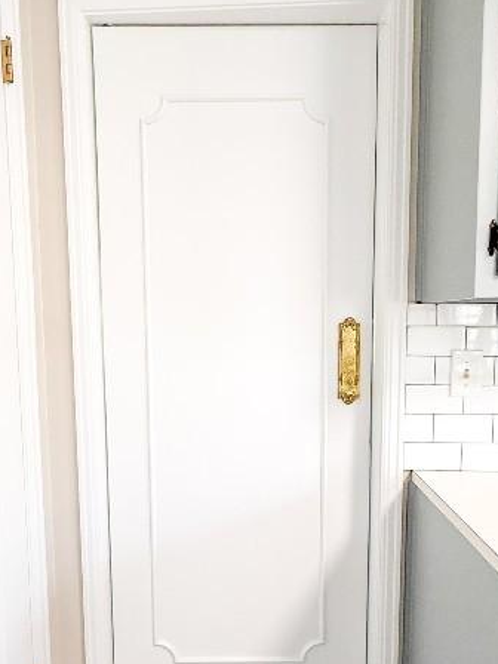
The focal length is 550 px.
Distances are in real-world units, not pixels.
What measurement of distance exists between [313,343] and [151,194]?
1.91 feet

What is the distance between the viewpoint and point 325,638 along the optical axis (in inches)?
60.3

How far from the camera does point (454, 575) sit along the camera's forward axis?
1.14m

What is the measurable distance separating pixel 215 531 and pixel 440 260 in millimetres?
930

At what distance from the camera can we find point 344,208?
1.49 m

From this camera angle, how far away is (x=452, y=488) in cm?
131

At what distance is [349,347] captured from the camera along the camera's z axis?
4.86ft

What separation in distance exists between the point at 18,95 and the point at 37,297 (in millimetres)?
477

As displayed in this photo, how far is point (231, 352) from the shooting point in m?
1.50

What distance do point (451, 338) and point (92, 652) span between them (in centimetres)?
130

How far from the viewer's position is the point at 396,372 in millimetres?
1434

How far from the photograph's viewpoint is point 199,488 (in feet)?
4.98

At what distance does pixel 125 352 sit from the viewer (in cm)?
149

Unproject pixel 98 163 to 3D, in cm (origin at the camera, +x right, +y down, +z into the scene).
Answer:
(-40, -44, 148)

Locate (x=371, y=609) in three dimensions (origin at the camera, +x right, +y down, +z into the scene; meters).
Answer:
(0.34, 0.78, 1.50)

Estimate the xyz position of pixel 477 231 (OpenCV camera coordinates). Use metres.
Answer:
(0.44, -0.19, 1.10)

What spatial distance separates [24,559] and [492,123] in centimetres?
141

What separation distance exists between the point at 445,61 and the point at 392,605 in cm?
135
